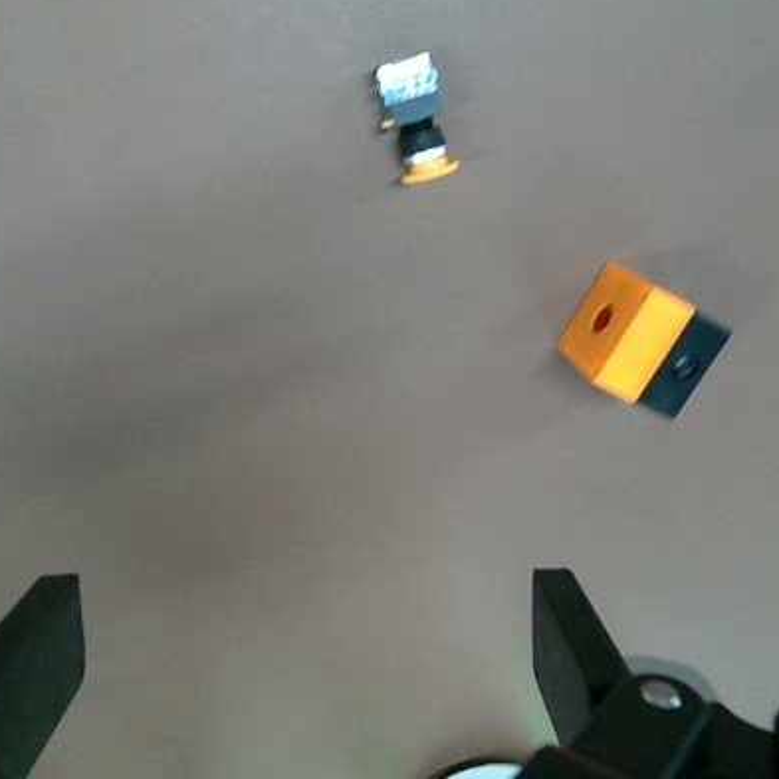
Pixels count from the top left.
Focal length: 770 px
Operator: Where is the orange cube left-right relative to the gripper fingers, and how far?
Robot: Right 0.188 metres.
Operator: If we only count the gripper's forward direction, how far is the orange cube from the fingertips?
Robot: 0.324 metres.
